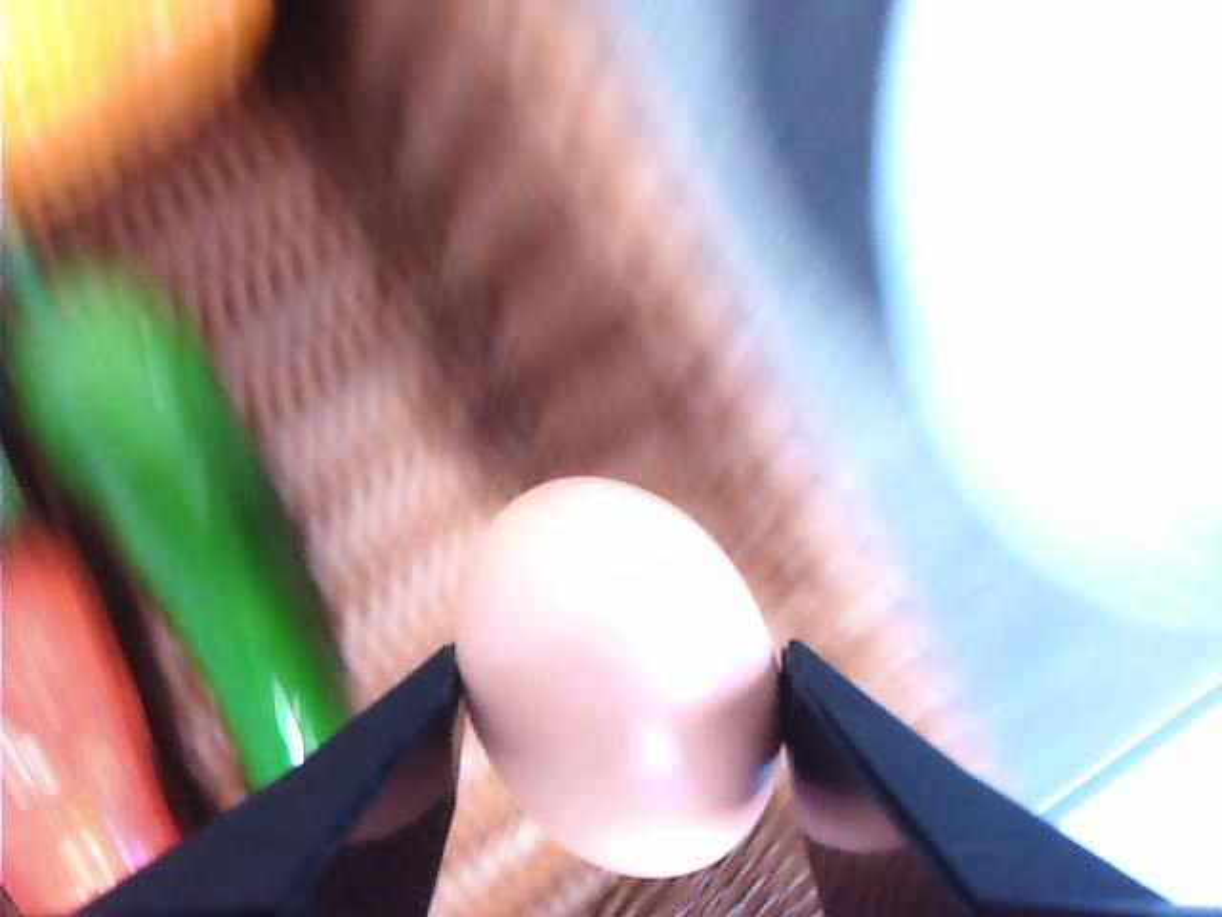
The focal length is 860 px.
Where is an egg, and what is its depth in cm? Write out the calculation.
Position in the image: (617, 663)
Endpoints: (528, 491), (712, 860)
Apparent span = √((712 − 528)² + (860 − 491)²) = 412 px
Actual span ≈ 5.5 cm
Depth = focal length × actual span / apparent span = 860 × 5.5 / 412 = 11.5 cm
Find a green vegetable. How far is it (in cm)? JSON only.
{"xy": [117, 390], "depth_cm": 16.9}
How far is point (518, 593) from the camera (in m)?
0.114
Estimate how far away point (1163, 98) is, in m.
0.255
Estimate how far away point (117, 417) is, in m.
0.167
